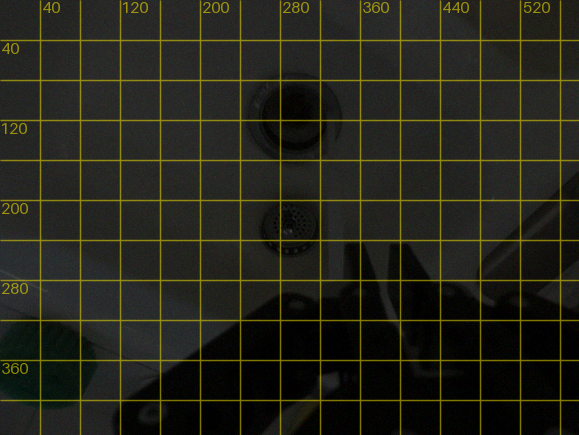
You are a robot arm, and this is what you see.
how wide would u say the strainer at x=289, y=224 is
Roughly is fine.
About 83 mm, judging by the image.
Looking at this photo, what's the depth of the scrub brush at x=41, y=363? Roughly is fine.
440 mm from the camera.
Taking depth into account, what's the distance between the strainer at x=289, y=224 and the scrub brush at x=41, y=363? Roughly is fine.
The distance is about 326 mm.
